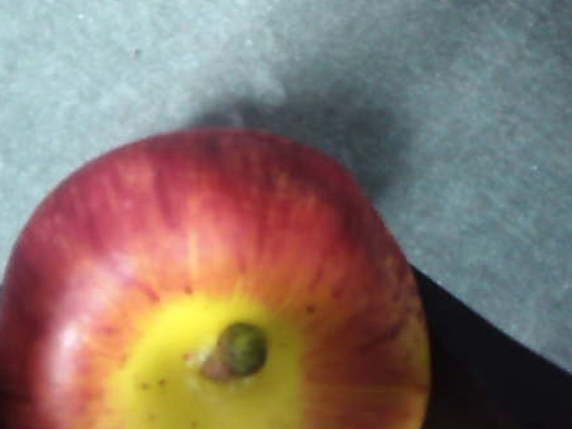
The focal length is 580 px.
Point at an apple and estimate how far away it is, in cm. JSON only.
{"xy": [210, 288], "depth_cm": 7.1}
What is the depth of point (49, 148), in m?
0.140
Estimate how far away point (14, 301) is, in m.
0.077
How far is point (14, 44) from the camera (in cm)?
14.0
